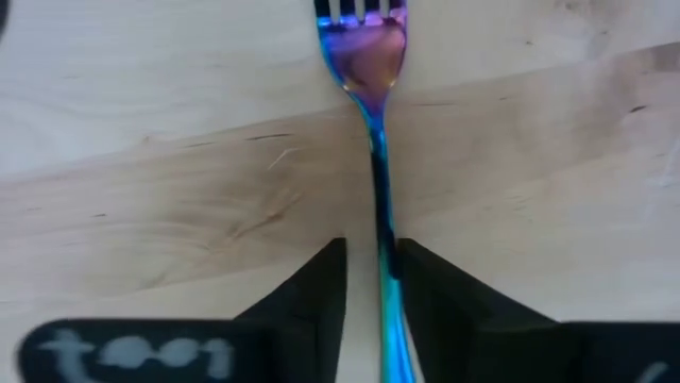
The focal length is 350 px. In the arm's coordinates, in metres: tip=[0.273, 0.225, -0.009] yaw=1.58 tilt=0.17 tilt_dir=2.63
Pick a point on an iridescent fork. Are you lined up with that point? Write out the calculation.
Iridescent fork: at (372, 63)
Where the gripper would land: (373, 254)
Offset right in the image ≈ -0.002 m
Offset up in the image ≈ 0.056 m
Image right, in the arm's axes = (cos(yaw), sin(yaw)) = (cos(1.58), sin(1.58)) = (-0.009, 1.000)
Image up, in the arm's axes = (-sin(yaw), cos(yaw)) = (-1.000, -0.009)
Move = offset right × image right + offset up × image up = -0.002 × (-0.009, 1.000) + 0.056 × (-1.000, -0.009) = (-0.056, -0.003) m
New position = tip + move = (0.273, 0.225) + (-0.056, -0.003) = (0.217, 0.222) m
Distance to move = √((-0.056)² + (-0.003)²) = 0.056 m
Lined up (within 0.02 m)? 0.056 ≥ 0.02, so no
